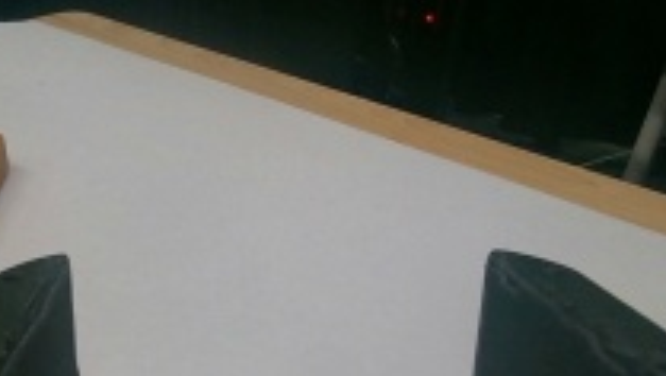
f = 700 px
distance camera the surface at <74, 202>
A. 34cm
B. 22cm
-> A
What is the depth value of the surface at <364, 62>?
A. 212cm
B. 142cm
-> A
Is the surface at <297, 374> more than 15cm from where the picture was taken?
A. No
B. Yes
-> B
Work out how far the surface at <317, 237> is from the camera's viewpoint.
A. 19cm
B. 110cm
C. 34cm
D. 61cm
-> C
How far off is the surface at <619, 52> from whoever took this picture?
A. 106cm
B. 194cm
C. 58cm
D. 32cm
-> B
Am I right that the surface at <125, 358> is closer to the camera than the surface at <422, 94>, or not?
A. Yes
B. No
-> A
